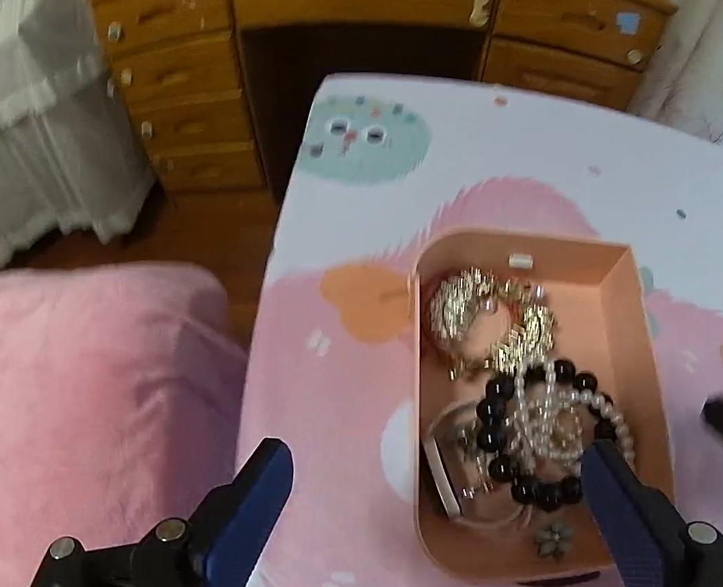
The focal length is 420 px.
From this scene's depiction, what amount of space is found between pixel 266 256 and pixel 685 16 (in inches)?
43.41

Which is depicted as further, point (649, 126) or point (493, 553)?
point (649, 126)

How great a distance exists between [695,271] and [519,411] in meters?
0.213

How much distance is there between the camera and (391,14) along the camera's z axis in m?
0.659

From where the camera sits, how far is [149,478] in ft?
1.197

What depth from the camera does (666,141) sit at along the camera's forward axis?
1.129 feet

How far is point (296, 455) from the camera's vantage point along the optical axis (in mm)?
211

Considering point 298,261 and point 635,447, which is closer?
point 635,447

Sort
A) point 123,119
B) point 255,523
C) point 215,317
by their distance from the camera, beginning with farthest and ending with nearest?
point 123,119, point 215,317, point 255,523

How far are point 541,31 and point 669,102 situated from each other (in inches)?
11.06

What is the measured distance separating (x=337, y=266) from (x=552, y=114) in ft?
0.871

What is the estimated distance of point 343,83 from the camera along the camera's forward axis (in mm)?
380

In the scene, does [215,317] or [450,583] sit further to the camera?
[215,317]

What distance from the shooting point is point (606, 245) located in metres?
0.214

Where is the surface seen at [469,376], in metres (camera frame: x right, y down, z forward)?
(0.058, 0.045, 0.220)

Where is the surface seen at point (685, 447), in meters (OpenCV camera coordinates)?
(0.199, 0.094, 0.192)

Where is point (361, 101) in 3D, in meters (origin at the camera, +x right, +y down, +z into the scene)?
(-0.006, -0.177, 0.362)

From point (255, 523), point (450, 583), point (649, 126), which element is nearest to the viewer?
point (255, 523)

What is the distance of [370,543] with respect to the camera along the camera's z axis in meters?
0.185

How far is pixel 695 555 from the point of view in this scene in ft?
0.159

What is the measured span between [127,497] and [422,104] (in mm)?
473

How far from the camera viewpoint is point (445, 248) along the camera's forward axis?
225 mm

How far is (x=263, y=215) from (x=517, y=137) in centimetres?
90.6
